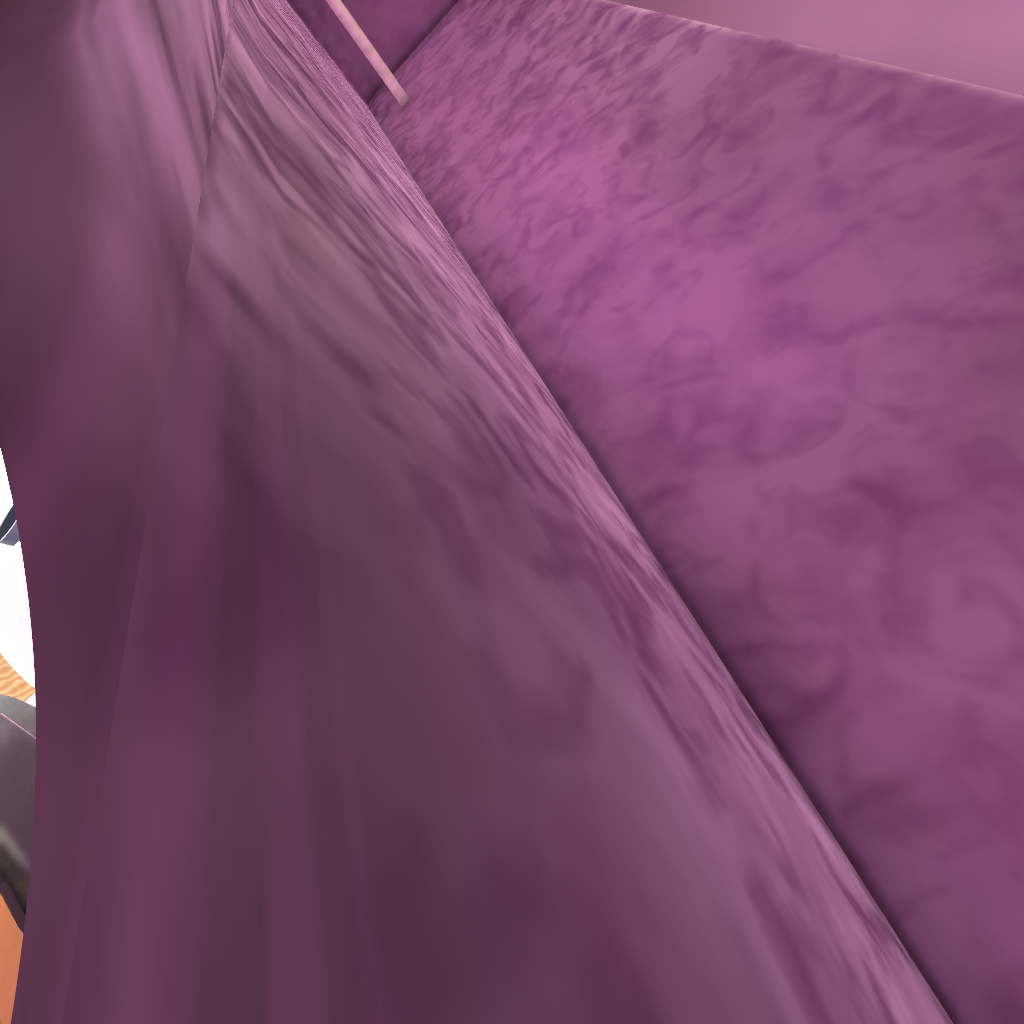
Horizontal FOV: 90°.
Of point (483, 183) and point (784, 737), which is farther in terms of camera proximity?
point (483, 183)

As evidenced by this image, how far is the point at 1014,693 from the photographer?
0.165 meters

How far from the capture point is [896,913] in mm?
160

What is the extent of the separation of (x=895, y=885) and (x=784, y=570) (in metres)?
0.109

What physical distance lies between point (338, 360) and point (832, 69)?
1.371 feet

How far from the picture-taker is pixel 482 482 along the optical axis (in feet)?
0.290

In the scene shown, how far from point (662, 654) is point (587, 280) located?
312 millimetres

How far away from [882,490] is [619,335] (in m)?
0.177

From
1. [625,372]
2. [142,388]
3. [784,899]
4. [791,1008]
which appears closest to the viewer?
[142,388]

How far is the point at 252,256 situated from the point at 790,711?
0.221 meters

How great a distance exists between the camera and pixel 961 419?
8.02 inches

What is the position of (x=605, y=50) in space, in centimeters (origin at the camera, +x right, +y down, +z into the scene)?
(8.8, -43.7, 48.4)

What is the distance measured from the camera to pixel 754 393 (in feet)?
0.846

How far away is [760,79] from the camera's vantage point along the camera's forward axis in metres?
0.349

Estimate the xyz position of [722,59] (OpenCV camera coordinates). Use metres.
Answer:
(0.157, -0.337, 0.380)

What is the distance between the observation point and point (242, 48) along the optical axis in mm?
141

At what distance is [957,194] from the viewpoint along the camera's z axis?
0.791 ft

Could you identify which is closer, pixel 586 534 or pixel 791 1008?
pixel 791 1008

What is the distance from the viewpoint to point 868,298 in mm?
245

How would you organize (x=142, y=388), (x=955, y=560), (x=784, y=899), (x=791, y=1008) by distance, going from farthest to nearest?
1. (x=955, y=560)
2. (x=784, y=899)
3. (x=791, y=1008)
4. (x=142, y=388)

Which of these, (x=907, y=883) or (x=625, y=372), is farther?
(x=625, y=372)

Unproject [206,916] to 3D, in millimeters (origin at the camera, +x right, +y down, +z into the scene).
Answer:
(-11, 14, 18)

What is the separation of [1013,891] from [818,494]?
140 millimetres
